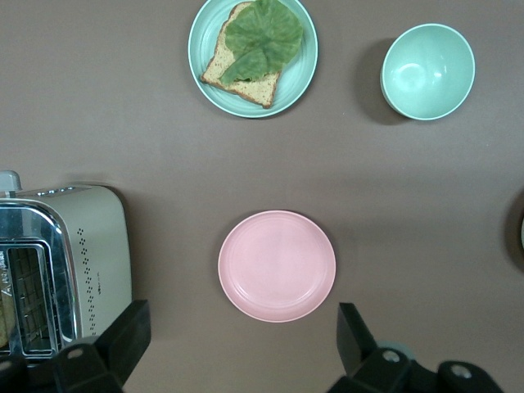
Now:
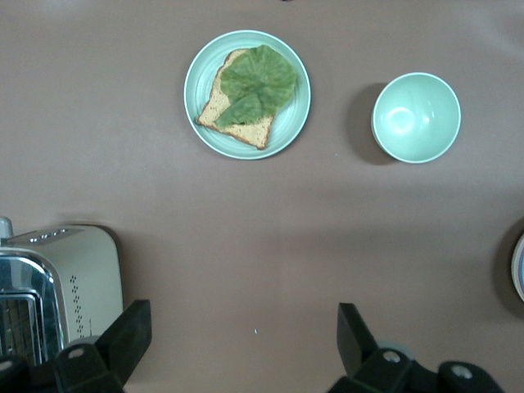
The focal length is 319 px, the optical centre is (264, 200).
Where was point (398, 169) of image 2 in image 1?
[407, 129]
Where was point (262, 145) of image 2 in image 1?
[268, 103]
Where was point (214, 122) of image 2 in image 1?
[218, 79]
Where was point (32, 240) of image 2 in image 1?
[40, 193]
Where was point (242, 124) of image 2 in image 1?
[248, 80]
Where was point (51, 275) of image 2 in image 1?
[59, 226]
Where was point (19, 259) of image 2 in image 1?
[28, 209]
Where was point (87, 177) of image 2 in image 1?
[92, 137]
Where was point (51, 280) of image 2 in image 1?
[59, 231]
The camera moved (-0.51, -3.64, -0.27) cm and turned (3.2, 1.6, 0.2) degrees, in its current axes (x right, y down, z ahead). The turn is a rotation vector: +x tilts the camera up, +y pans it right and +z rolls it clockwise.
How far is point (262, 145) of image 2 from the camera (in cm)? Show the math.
Same point in image 1: (268, 103)
Lens distortion: small
Without the rotation = (268, 103) rotated by (-3.2, -1.6, -0.2) degrees = (259, 122)
Shift in y = 122 - 145 = -23 px
Pixels from centre = 122 - 200 = -78 px
Depth = (focal length · move down - pixels from centre · move ahead) / shift = (319 · (-3.64) - (-78) · (-0.27)) / (-23) = (-1161.16 - 21.06) / (-23) = -1182.22 / (-23) = 51.4 cm
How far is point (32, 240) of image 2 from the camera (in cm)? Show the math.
Same point in image 1: (40, 193)
Lens distortion: small
Without the rotation = (40, 193) rotated by (-3.2, -1.6, -0.2) degrees = (26, 212)
Shift in y = 212 - 240 = -28 px
Pixels from centre = 212 - 200 = 12 px
Depth = (focal length · move down - pixels from centre · move ahead) / shift = (319 · (-3.64) - 12 · (-0.27)) / (-28) = (-1161.16 - (-3.24)) / (-28) = -1157.92 / (-28) = 41.4 cm
